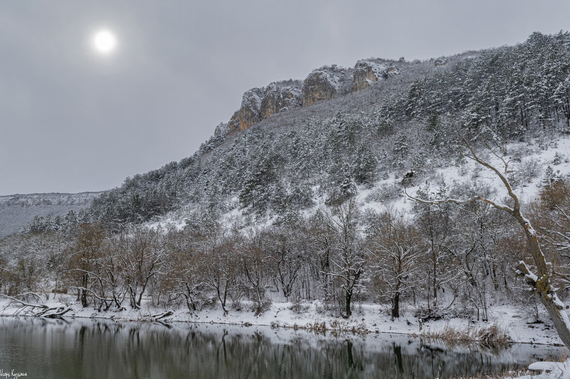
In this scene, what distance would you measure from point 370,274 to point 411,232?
6244 mm

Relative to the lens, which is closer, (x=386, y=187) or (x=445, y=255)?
(x=445, y=255)

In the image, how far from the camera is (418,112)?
7107 cm

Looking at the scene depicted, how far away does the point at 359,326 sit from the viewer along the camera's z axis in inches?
1113

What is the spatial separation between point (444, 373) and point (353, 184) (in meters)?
41.2

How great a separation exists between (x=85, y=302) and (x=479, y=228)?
47401 millimetres

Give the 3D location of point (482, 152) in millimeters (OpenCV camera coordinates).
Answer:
(35972, -6812, 55333)

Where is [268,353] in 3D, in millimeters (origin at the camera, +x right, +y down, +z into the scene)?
(-1143, 11214, 20673)

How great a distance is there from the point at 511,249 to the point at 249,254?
90.3 ft

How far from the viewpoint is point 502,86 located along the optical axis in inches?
2321

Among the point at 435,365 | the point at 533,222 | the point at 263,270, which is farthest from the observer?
the point at 263,270

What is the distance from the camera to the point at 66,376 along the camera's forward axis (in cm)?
1527

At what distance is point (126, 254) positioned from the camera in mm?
40907

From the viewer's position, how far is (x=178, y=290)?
37089 millimetres

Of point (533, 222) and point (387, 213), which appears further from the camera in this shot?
point (387, 213)

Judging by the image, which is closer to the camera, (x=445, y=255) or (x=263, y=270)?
(x=445, y=255)

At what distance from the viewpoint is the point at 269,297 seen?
40.0m

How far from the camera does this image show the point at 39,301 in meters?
40.7

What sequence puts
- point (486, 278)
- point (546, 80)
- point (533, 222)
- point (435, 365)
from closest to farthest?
1. point (435, 365)
2. point (533, 222)
3. point (486, 278)
4. point (546, 80)

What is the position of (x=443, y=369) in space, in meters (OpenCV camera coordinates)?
(8.38, 9.55, 16.09)

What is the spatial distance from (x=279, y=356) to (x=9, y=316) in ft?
132

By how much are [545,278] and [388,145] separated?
2434 inches

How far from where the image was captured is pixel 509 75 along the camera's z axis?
60.9 meters
